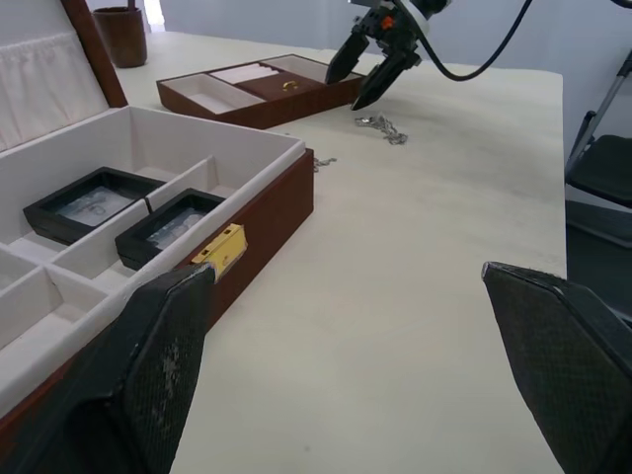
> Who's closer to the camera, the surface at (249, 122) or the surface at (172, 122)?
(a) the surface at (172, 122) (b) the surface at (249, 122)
a
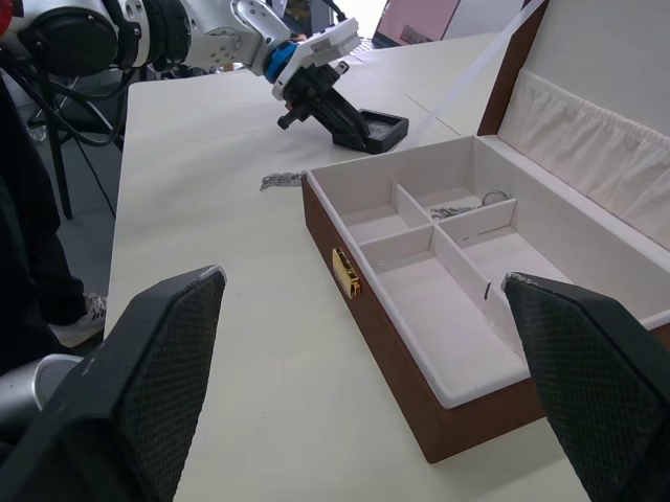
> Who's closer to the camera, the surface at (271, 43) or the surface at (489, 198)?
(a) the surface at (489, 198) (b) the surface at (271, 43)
a
